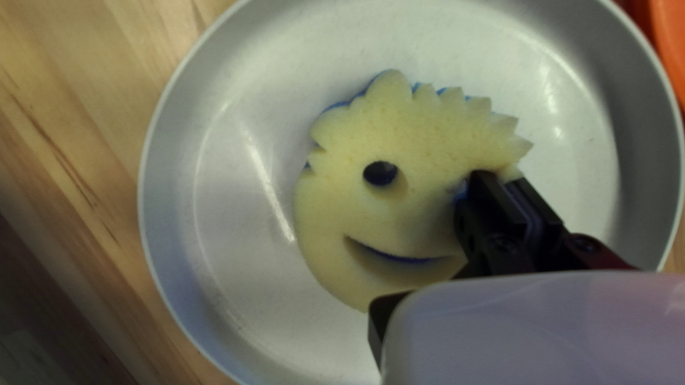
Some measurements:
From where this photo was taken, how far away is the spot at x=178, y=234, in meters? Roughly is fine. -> In camera coordinates, the spot at x=178, y=234 has a depth of 0.19m.
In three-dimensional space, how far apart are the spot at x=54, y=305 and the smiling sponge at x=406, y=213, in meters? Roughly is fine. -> The direct distance between the spot at x=54, y=305 and the smiling sponge at x=406, y=213 works out to 0.20m.
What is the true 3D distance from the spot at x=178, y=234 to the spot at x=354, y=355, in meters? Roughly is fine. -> From the spot at x=178, y=234 to the spot at x=354, y=355 it is 0.12m.
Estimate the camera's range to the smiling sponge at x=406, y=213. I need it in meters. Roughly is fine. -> In this image, the depth of the smiling sponge at x=406, y=213 is roughly 0.16m.
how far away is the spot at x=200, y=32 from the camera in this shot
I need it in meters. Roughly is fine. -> Along the camera's viewing axis, the spot at x=200, y=32 is 0.17m out.
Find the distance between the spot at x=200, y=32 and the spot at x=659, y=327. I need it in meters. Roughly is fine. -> The distance of the spot at x=200, y=32 from the spot at x=659, y=327 is about 0.18m.
